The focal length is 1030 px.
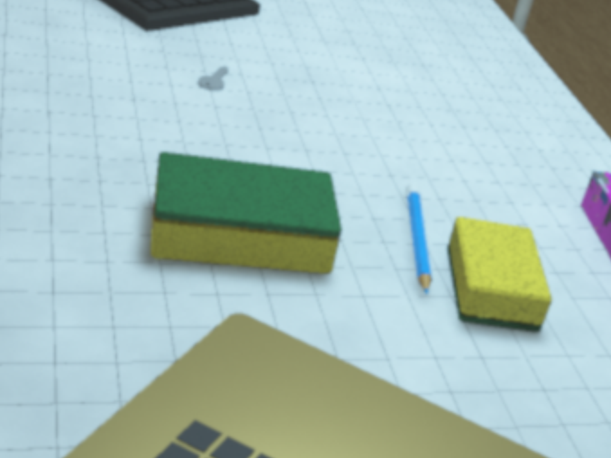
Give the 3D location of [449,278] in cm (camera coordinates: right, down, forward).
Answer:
(9.7, 3.3, 68.8)

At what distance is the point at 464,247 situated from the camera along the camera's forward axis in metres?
0.670

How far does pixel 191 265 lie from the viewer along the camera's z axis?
651mm

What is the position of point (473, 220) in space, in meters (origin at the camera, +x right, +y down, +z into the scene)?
(0.115, -0.006, 0.701)

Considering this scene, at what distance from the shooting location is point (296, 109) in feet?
2.820

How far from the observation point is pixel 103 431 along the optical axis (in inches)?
19.90

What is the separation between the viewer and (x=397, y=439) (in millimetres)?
531

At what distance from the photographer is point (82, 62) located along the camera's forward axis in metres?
0.858

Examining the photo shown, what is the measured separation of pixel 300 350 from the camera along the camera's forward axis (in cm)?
57.9

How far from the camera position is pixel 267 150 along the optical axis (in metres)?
0.792

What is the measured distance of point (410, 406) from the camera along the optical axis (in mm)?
554
